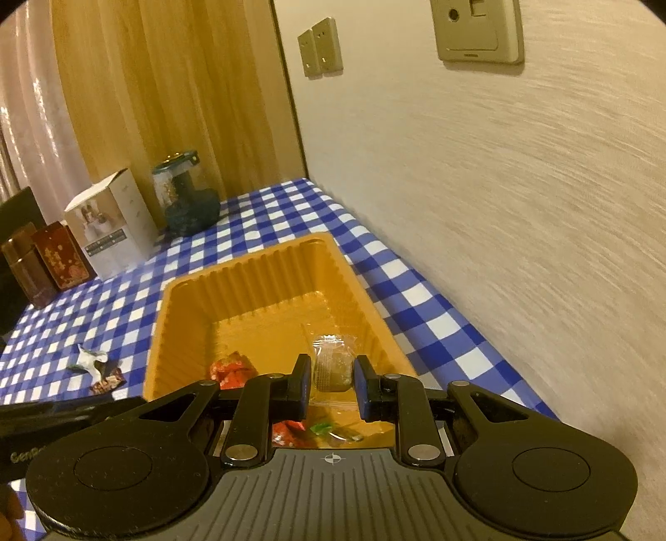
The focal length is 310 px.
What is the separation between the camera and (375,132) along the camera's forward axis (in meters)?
0.357

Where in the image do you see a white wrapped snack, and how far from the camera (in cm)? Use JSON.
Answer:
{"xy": [93, 359], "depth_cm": 32.9}

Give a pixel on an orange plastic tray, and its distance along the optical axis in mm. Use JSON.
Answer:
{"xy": [252, 259], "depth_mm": 360}

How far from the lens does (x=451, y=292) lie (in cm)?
32.9

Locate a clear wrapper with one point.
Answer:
(331,371)

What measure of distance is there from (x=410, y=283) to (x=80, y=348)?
19.36 inches

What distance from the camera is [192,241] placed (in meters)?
0.582

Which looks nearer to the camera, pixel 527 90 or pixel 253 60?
pixel 527 90

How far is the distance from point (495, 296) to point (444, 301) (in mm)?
79

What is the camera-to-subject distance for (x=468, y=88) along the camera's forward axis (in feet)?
0.612

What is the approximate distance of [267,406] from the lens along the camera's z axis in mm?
75

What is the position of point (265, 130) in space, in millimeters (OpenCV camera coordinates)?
(-152, -364, 648)

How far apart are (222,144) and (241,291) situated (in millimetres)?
441

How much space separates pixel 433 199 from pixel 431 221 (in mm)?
27

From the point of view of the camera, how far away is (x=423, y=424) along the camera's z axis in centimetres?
6.7

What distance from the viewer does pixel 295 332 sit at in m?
0.343

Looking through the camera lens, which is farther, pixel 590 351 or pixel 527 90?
pixel 590 351

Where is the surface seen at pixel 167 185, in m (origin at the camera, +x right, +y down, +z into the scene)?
(-0.320, -0.199, 0.525)

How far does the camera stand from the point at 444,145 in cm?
24.8

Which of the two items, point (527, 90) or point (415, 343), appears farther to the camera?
point (415, 343)

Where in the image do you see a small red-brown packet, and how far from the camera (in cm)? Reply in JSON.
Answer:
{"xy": [109, 381], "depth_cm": 30.8}
